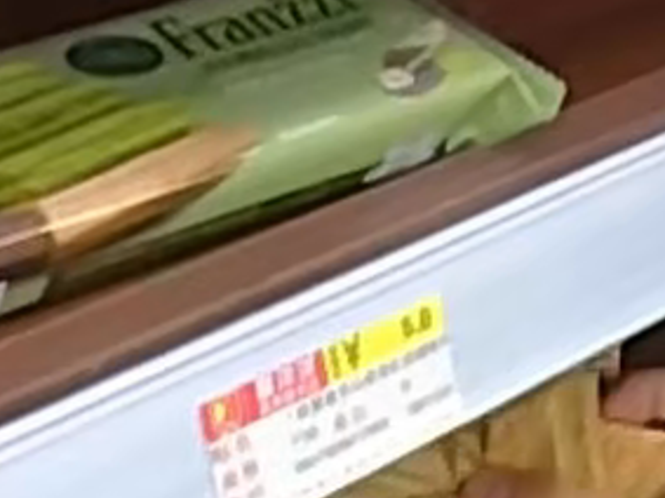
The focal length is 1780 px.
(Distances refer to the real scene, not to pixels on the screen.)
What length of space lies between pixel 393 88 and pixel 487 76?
2.5 cm

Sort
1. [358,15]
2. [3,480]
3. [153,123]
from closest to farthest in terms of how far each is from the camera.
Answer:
[3,480] < [153,123] < [358,15]

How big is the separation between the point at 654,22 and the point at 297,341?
9.80 inches

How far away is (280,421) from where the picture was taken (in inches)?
14.03

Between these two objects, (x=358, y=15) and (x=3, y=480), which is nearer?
(x=3, y=480)

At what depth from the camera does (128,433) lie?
0.335 m

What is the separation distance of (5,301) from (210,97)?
2.42 inches

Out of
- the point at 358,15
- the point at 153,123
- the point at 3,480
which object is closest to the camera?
the point at 3,480

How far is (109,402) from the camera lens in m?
0.332

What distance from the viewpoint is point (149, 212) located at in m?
0.341

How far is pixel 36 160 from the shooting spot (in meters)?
0.340

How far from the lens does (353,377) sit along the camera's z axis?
0.367 meters

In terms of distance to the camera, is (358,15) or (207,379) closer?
(207,379)

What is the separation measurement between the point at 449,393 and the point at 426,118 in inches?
2.33

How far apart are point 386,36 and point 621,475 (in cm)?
17.8

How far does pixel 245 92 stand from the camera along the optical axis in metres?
0.369

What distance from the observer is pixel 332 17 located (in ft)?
1.319

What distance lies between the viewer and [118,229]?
1.110 feet

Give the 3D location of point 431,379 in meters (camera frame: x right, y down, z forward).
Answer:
(0.021, 0.028, 0.379)

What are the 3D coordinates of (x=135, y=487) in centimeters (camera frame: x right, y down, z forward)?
(-3.7, 4.5, 33.7)

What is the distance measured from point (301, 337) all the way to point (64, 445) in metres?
0.056

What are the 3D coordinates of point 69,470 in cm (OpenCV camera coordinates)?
(-4.8, 4.0, 32.8)
